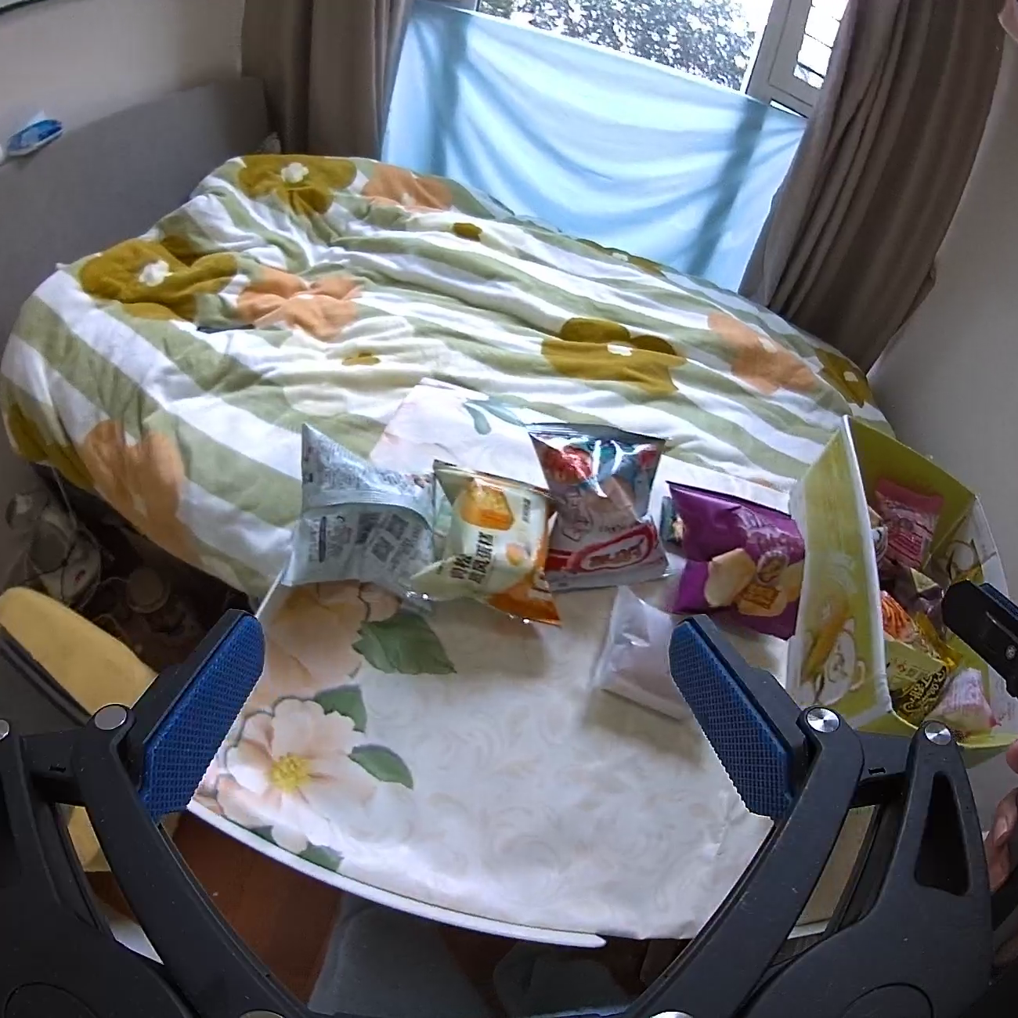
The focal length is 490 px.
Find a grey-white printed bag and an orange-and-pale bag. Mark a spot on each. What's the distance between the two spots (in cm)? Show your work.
Grey-white printed bag: at (352, 525), depth ≈ 30.6 cm
Orange-and-pale bag: at (493, 548), depth ≈ 31.2 cm
Offset across the image ≈ 9.2 cm
Depth offset = 31.2 - 30.6 = 0.6 cm
Distance = sqrt(offset across the image^2 + depth offset^2) = sqrt(9.2^2 + 0.6^2) = 9.2 cm
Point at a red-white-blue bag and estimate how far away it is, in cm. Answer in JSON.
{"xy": [599, 501], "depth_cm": 33.2}
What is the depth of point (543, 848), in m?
0.240
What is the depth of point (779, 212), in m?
0.972
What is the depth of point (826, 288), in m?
1.096
